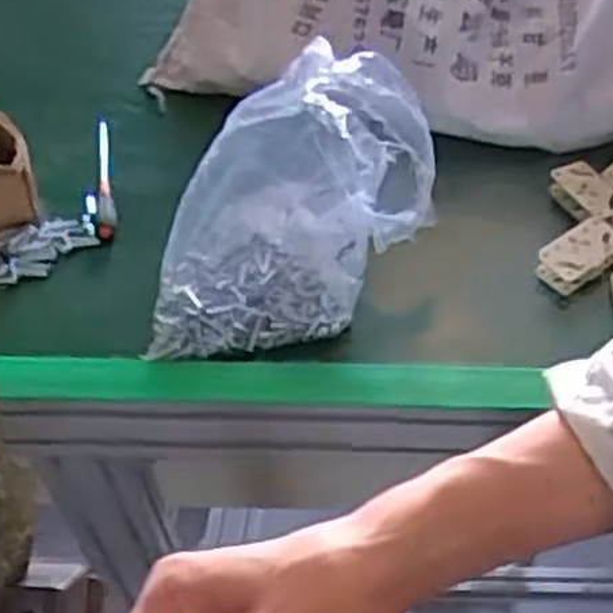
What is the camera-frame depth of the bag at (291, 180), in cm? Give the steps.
Opposite edges: (383, 56), (153, 360)
Actual size across the view ≈ 30.0 cm
Size in the image = √((383 - 153)² + (360 - 56)²) = 381 px
Focal length ≈ 950 px
Distance from the camera = focal length × actual size / size in the image = 950 × 30.0 / 381 = 74.8 cm
